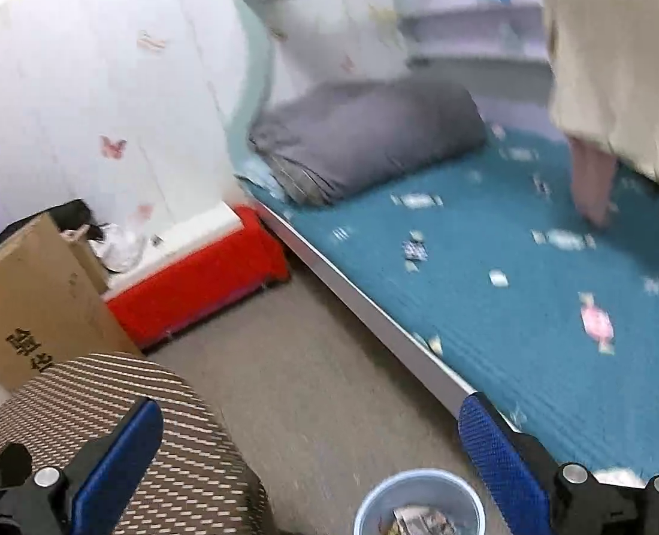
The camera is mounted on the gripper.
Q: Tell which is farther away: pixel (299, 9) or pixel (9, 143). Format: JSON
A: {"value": "pixel (299, 9)"}
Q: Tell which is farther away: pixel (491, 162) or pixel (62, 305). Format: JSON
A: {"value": "pixel (491, 162)"}
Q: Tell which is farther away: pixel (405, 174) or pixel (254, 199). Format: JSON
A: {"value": "pixel (254, 199)"}
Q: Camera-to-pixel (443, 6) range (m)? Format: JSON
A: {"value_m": 1.46}
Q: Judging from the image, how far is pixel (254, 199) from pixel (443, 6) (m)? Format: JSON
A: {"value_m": 1.39}
